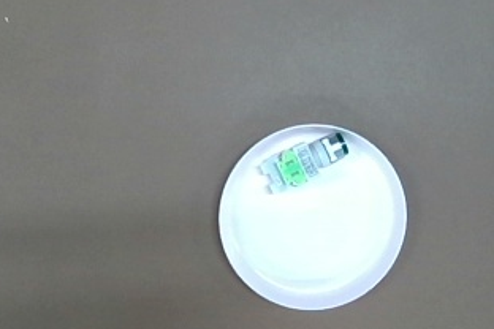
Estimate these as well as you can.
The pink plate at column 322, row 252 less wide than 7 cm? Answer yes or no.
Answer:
no
